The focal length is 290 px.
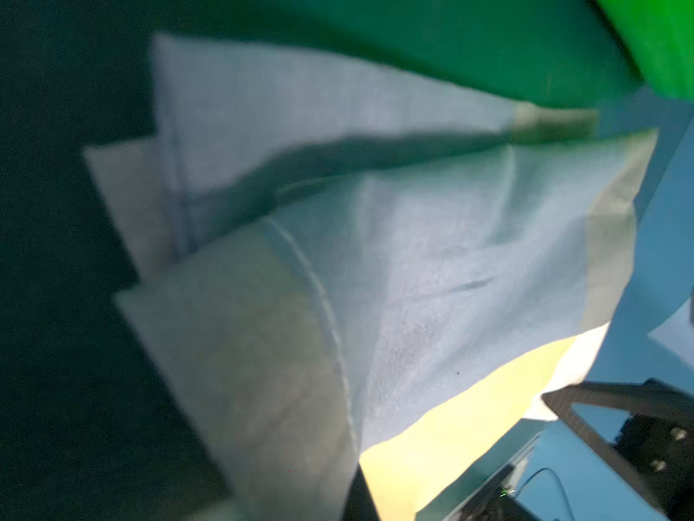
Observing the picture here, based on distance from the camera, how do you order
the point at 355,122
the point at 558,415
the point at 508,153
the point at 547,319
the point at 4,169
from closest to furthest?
the point at 4,169 < the point at 355,122 < the point at 508,153 < the point at 547,319 < the point at 558,415

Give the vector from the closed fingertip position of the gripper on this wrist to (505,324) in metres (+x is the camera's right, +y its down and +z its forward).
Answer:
(0.075, -0.026, 0.038)

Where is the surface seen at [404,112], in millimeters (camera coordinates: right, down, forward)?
(13, -33, 71)

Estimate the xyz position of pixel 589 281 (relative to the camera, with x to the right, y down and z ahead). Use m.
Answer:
(0.133, 0.011, 0.169)

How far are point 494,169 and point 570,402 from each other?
0.193 metres

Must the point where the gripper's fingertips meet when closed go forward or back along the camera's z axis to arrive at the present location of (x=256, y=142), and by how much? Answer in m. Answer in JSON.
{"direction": "back", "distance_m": 0.041}

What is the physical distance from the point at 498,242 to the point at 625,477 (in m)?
0.204

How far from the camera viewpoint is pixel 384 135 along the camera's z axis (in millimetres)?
69

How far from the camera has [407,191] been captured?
0.073 meters

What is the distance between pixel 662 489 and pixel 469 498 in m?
0.235

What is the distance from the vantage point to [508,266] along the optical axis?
110 mm

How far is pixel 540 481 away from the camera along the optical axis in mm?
621

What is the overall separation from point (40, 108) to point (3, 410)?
48mm

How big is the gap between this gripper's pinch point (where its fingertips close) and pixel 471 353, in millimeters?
66

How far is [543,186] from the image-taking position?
0.106 meters

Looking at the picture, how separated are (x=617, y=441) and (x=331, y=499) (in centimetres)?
24.2

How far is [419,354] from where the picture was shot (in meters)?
0.101

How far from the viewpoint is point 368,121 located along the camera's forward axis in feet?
0.214

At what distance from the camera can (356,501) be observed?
6.7 centimetres

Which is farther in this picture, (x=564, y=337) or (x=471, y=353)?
(x=564, y=337)

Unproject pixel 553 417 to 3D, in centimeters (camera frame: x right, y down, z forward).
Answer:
(14.5, 10.4, 21.3)

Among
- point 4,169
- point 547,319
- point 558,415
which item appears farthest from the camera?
point 558,415

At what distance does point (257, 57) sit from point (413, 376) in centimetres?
9.6

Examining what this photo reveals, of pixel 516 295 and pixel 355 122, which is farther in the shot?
pixel 516 295

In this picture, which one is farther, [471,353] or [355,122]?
[471,353]

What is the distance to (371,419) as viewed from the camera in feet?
0.322

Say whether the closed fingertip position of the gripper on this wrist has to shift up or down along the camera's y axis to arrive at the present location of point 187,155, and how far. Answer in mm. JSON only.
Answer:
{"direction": "up", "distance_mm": 70}
